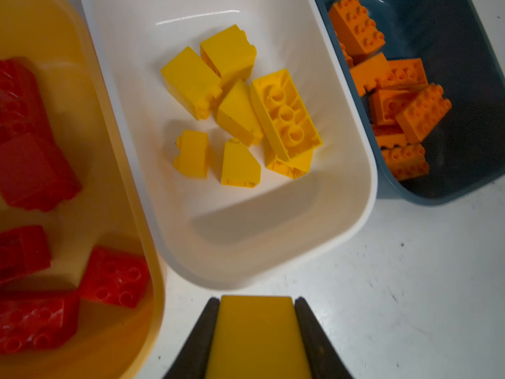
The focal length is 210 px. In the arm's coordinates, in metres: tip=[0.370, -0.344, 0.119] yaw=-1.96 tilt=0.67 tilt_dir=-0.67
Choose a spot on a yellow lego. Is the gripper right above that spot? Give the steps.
Yellow lego: at (257, 335)
Spot straight below the gripper: (255, 305)
Offset right in the image ≈ -0.003 m
Offset up in the image ≈ -0.002 m
Image right, in the arm's axes = (cos(yaw), sin(yaw)) = (cos(-1.96), sin(-1.96)) = (-0.379, -0.925)
Image up, in the arm's axes = (-sin(yaw), cos(yaw)) = (0.925, -0.379)
Move = offset right · image right + offset up · image up = -0.003 · (-0.379, -0.925) + (-0.002) · (0.925, -0.379) = (-0.001, 0.004) m
Target = tip + move = (0.370, -0.344) + (-0.001, 0.004) = (0.369, -0.340) m
Length of the move = √((-0.001)² + 0.004²) = 0.004 m
Lined up (within 0.02 m)? 0.004 < 0.02, so yes
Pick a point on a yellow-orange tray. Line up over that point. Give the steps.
Yellow-orange tray: at (133, 196)
Spot straight below the gripper: (255, 305)
Offset right in the image ≈ -0.066 m
Offset up in the image ≈ 0.050 m
Image right, in the arm's axes = (cos(yaw), sin(yaw)) = (cos(-1.96), sin(-1.96)) = (-0.379, -0.925)
Image up, in the arm's axes = (-sin(yaw), cos(yaw)) = (0.925, -0.379)
Move = offset right · image right + offset up · image up = -0.066 · (-0.379, -0.925) + 0.050 · (0.925, -0.379) = (0.071, 0.042) m
Target = tip + move = (0.370, -0.344) + (0.071, 0.042) = (0.441, -0.302) m
Length of the move = √(0.071² + 0.042²) = 0.082 m
Lined up before moving (within 0.02 m)? 0.082 ≥ 0.02, so no
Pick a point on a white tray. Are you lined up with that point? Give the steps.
White tray: at (350, 171)
Spot straight below the gripper: (255, 305)
Offset right in the image ≈ 0.092 m
Offset up in the image ≈ 0.074 m
Image right, in the arm's axes = (cos(yaw), sin(yaw)) = (cos(-1.96), sin(-1.96)) = (-0.379, -0.925)
Image up, in the arm's axes = (-sin(yaw), cos(yaw)) = (0.925, -0.379)
Move = offset right · image right + offset up · image up = 0.092 · (-0.379, -0.925) + 0.074 · (0.925, -0.379) = (0.034, -0.113) m
Target = tip + move = (0.370, -0.344) + (0.034, -0.113) = (0.404, -0.457) m
Length of the move = √(0.034² + (-0.113)²) = 0.118 m
Lined up (within 0.02 m)? 0.118 ≥ 0.02, so no
